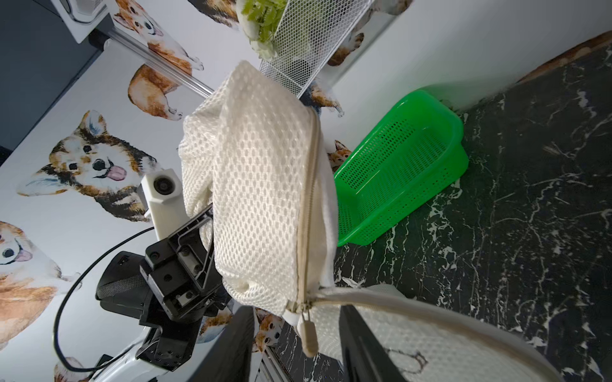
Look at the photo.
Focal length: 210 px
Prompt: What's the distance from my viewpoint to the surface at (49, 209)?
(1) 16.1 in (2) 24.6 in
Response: 2

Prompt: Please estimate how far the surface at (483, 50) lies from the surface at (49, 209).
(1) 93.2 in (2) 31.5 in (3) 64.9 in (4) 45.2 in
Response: 4

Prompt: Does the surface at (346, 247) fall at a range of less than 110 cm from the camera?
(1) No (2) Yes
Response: 2

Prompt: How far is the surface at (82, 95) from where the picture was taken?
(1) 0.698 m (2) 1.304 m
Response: 1

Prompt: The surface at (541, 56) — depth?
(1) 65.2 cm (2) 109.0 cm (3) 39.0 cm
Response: 3

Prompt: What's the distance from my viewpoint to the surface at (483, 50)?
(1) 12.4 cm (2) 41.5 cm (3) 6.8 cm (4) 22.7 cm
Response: 2

